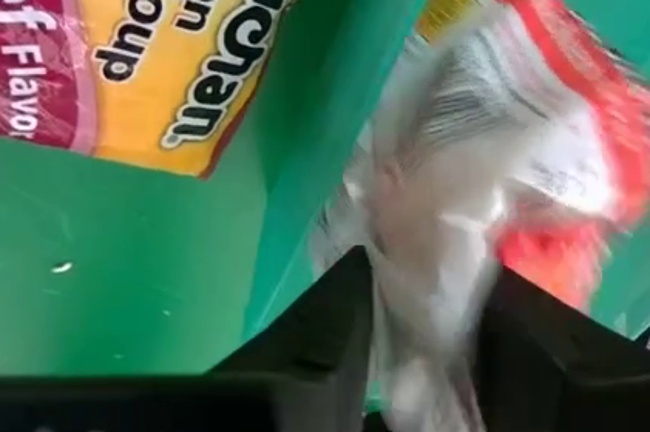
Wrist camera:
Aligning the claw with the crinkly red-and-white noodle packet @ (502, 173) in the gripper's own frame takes 0.011 metres right and 0.027 metres up.
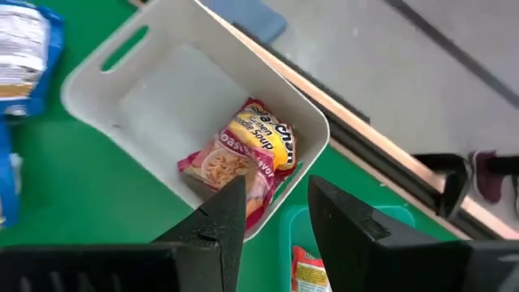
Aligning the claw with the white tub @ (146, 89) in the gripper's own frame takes 0.134 metres left and 0.011 metres up.
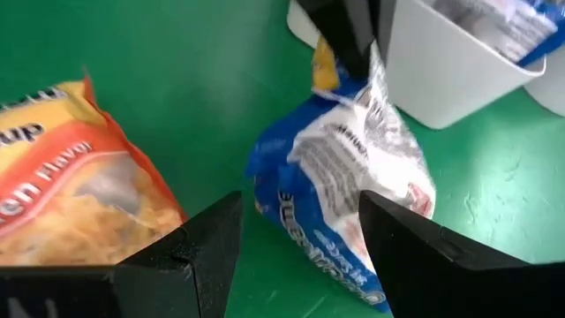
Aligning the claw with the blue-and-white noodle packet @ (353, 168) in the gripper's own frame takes 0.016 metres right and 0.014 metres up.
